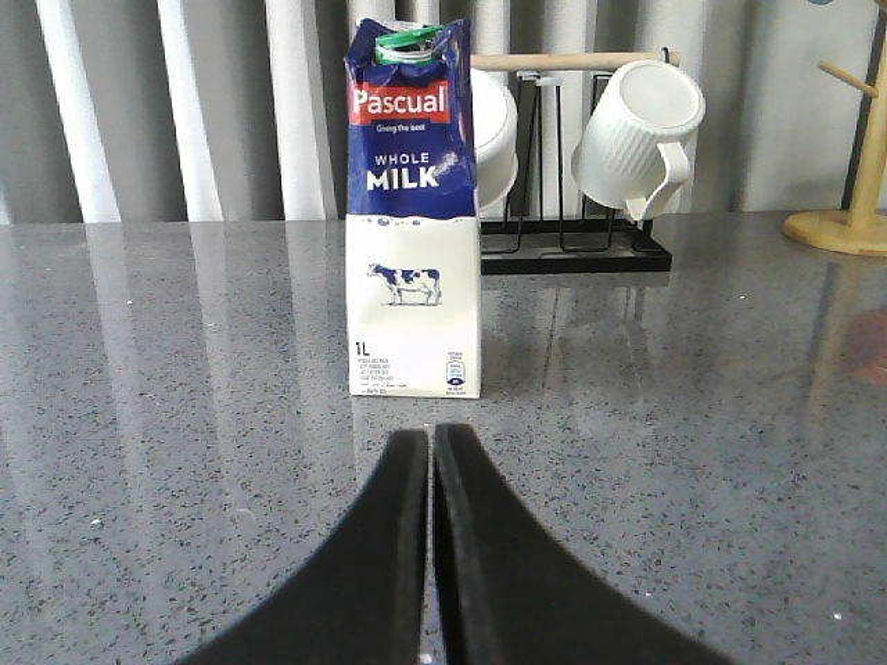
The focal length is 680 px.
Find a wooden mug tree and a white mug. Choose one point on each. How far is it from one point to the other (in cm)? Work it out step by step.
Wooden mug tree: pixel (857, 229), depth ~ 65.7 cm
White mug: pixel (629, 155), depth ~ 53.1 cm
Gap in the image plane ~ 25.5 cm
Depth gap = 65.7 - 53.1 = 12.6 cm
Straight-line distance = sqrt(gap in the image plane**2 + depth gap**2) = sqrt(25.5**2 + 12.6**2) = 28.4 cm
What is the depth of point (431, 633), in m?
0.236
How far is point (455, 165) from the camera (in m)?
0.338
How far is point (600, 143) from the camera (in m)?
0.545
